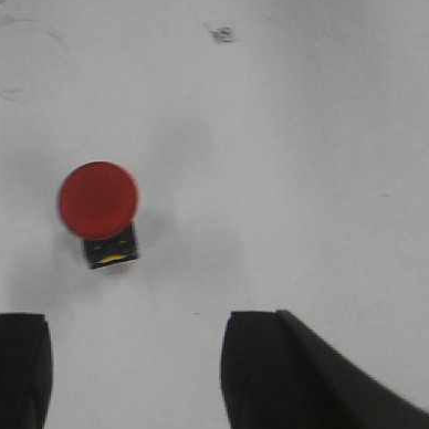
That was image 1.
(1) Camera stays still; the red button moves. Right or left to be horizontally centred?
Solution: right
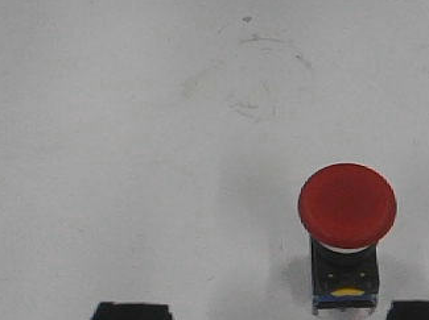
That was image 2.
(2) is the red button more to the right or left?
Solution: right
